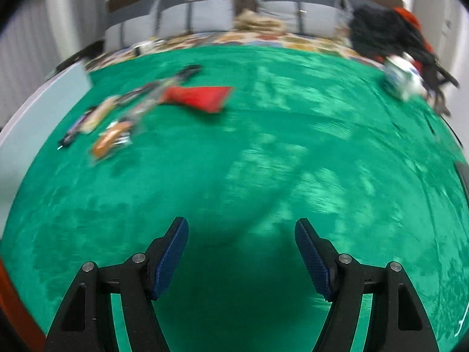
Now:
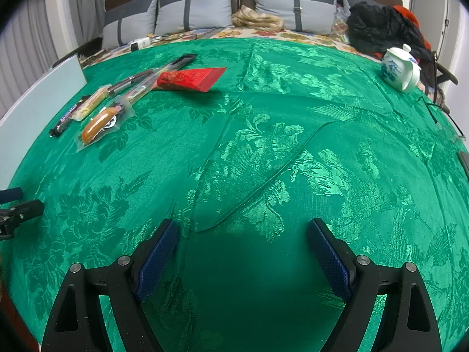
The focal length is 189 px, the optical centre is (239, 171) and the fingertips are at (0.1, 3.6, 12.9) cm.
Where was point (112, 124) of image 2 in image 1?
[123, 141]
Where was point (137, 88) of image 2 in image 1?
[144, 101]
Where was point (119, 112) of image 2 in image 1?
[129, 128]
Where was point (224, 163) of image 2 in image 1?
[231, 183]
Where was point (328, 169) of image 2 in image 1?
[326, 188]
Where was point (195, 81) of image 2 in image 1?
[202, 100]
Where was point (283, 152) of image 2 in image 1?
[285, 173]
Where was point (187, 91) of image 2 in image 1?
[195, 109]
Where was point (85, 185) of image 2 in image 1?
[101, 200]
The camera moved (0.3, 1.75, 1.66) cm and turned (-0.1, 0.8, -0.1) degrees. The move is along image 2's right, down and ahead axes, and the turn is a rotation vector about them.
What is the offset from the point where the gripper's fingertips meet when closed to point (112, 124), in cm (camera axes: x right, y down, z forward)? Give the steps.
Match in image 1: (123, 141)
Lens distortion: too large to triangulate
Depth: about 19.0 cm
Right of the camera: about -15.8 cm
Down from the camera: about -5.7 cm
Offset = (right, down, depth) - fingertips = (-15.8, -5.7, 19.0) - (0.1, 3.6, 12.9) = (-15.9, -9.3, 6.1) cm
Between the fingers? no
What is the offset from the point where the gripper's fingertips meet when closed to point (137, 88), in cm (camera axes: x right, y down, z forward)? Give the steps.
Match in image 1: (144, 101)
Lens distortion: too large to triangulate
Depth: about 23.6 cm
Right of the camera: about -15.6 cm
Down from the camera: about -12.7 cm
Offset = (right, down, depth) - fingertips = (-15.6, -12.7, 23.6) - (0.1, 3.6, 12.9) = (-15.7, -16.3, 10.7) cm
Between the fingers? no
